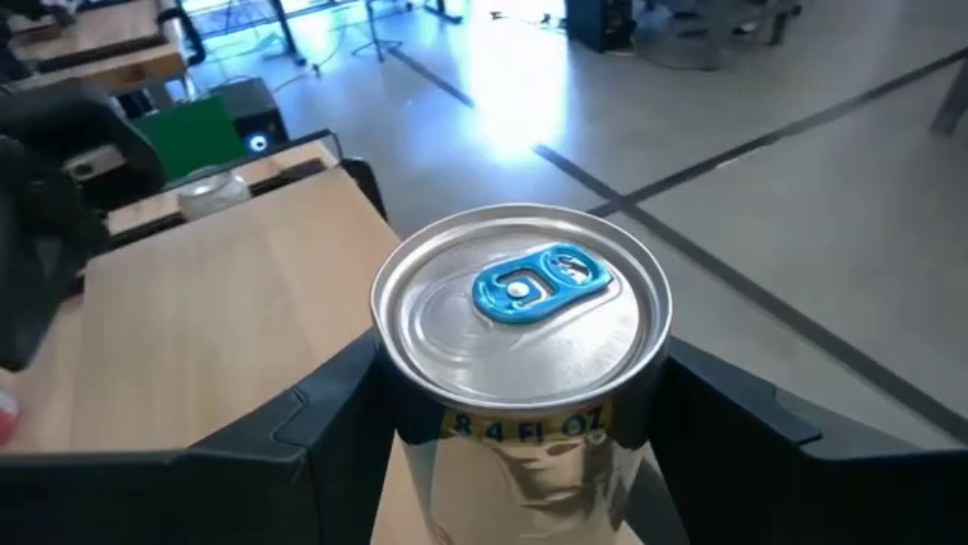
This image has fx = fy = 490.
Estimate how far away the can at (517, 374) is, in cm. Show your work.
Physical size ≈ 4.4 cm
Edge pixels: (386, 374), (660, 374)
Size in the image = 660 - 386 = 274 px
Distance = focal length × physical size / size in the image = 490 × 4.4 / 274 = 7.9 cm
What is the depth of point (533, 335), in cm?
8.0
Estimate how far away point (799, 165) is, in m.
2.018
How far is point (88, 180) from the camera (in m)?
0.206
